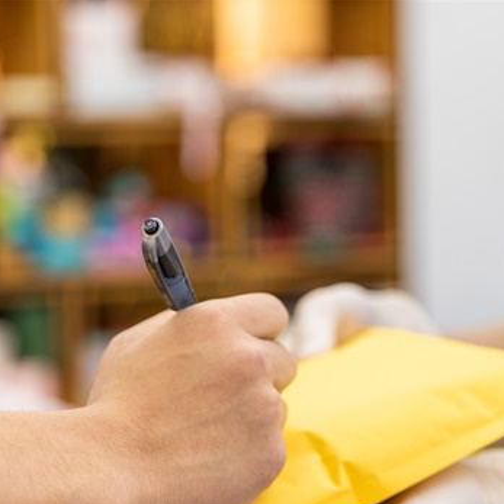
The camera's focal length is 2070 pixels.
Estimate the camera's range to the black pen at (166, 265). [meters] 0.829
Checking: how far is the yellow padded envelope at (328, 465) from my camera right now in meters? 0.878
